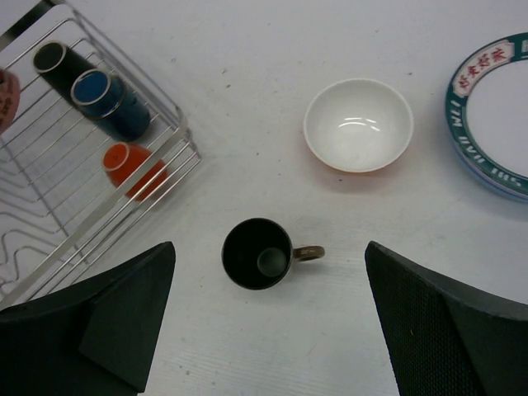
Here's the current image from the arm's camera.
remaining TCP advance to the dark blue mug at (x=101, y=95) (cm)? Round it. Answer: 24 cm forward.
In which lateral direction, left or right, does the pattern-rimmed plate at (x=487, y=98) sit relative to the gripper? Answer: Right!
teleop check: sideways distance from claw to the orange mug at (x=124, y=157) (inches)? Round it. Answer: For the orange mug at (x=124, y=157): 6 in to the left.
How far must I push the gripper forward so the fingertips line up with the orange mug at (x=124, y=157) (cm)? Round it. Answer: 19 cm.
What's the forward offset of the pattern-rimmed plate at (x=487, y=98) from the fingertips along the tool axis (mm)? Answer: 239 mm forward.
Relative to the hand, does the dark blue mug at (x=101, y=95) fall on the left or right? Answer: For the dark blue mug at (x=101, y=95), it's left.
